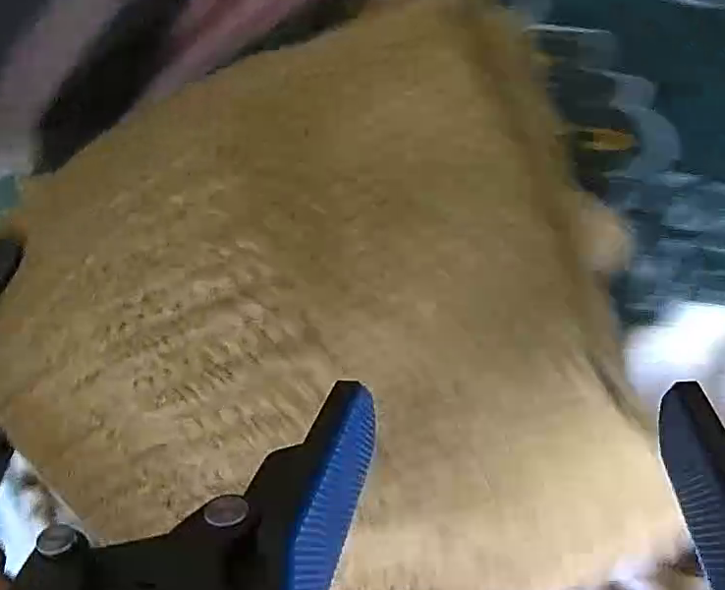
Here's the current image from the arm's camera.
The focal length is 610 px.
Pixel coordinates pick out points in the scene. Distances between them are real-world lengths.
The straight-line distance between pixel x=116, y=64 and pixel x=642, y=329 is 28.9cm.
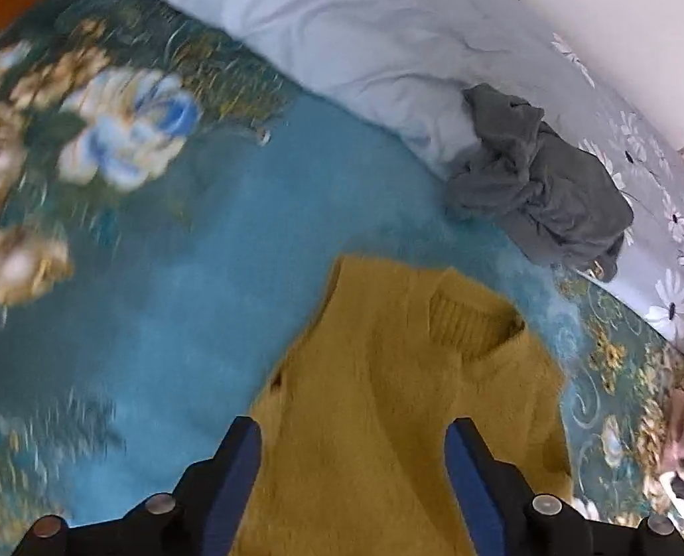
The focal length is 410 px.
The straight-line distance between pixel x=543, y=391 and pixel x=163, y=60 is 67.8cm.
